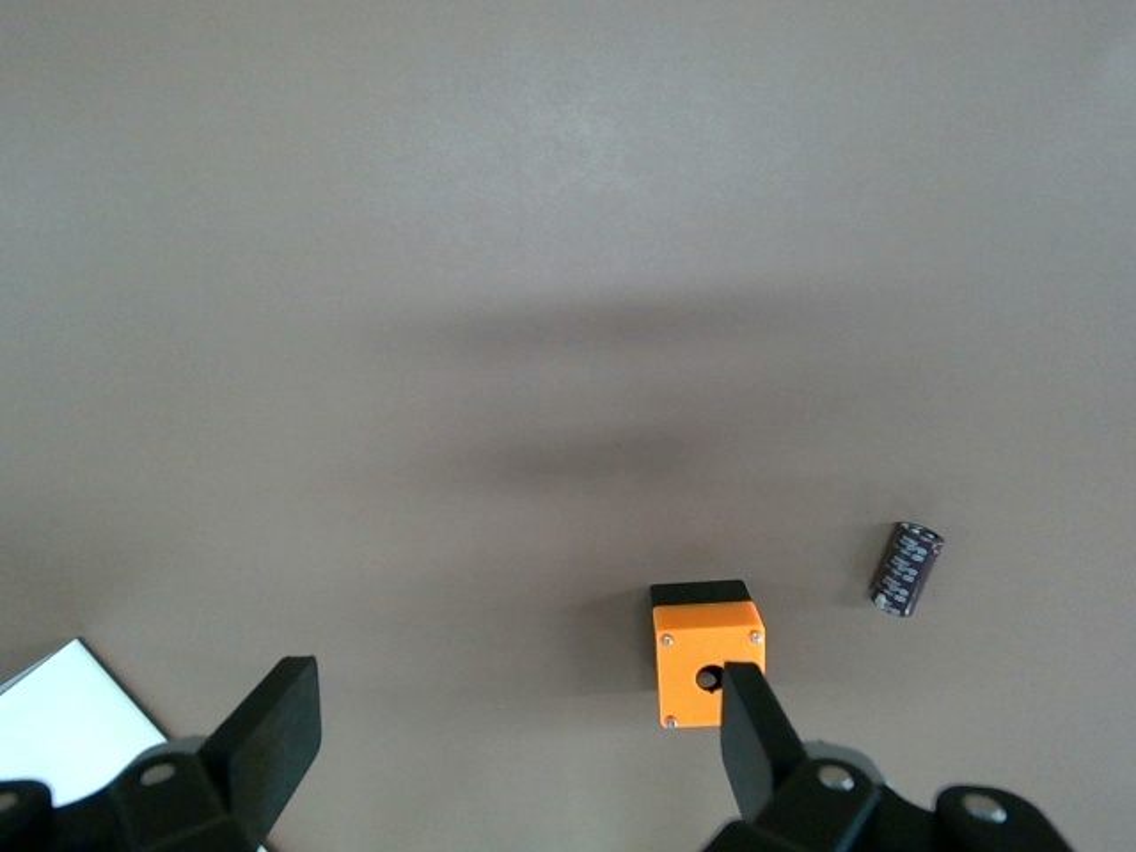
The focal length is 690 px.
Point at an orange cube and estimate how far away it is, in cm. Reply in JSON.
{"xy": [709, 659], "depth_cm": 46.0}
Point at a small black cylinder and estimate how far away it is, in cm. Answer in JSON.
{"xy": [906, 568], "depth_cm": 48.0}
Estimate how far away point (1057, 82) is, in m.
0.409
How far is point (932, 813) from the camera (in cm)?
10.1
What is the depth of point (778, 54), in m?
0.409
